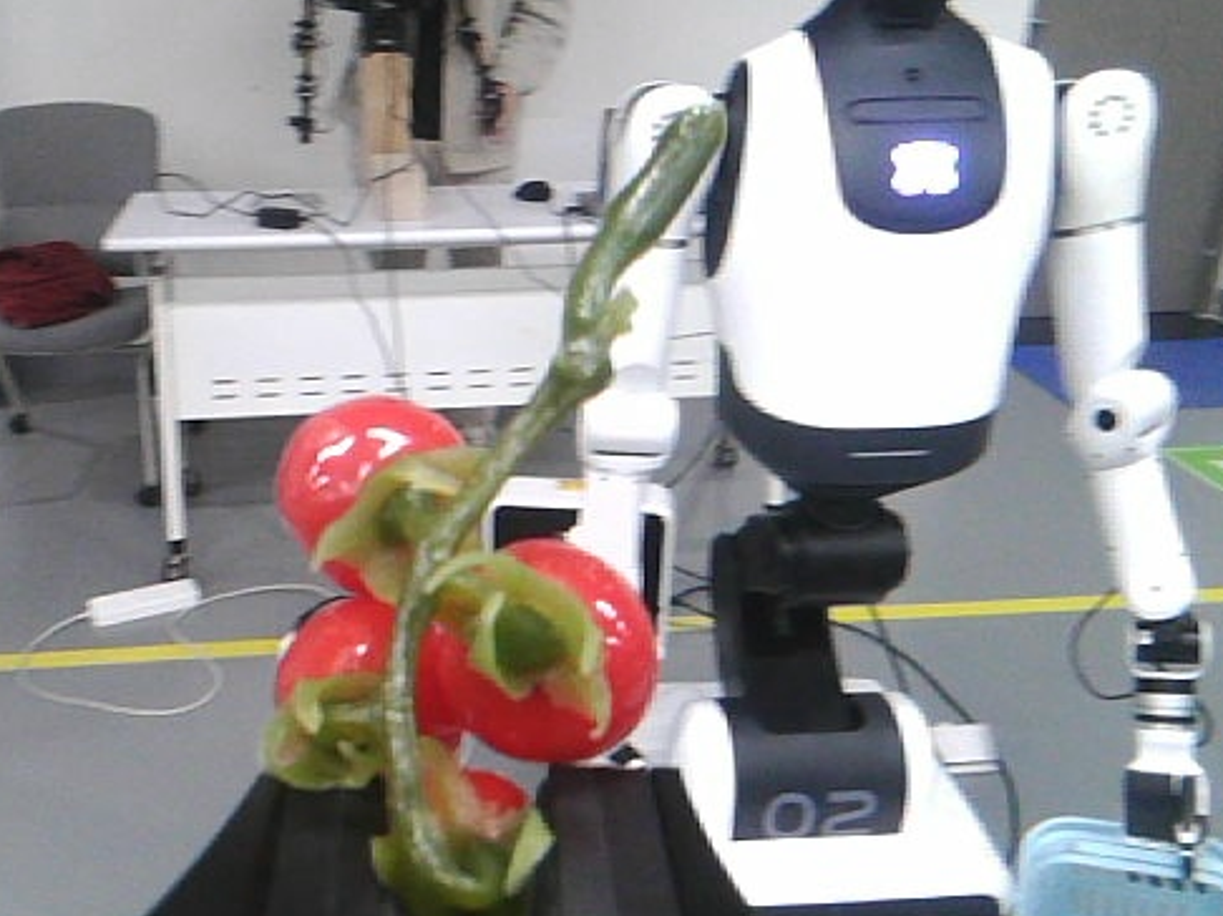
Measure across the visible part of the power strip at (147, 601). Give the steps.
Physical size ≈ 24.2 cm
Endpoints: (86, 613), (200, 591)
Apparent size = √((200 - 86)² + (613 - 591)²) = 116 px
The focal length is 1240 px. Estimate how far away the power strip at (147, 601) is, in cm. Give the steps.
Distance from the camera = focal length · physical size / apparent size = 1240 · 24.2 / 116 = 258.7 cm
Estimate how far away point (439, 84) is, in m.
2.95
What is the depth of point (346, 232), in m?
2.55
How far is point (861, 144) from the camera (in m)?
1.17
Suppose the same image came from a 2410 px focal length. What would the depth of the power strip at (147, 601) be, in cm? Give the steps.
Distance from the camera = focal length · physical size / apparent size = 2410 · 24.2 / 116 = 502.8 cm
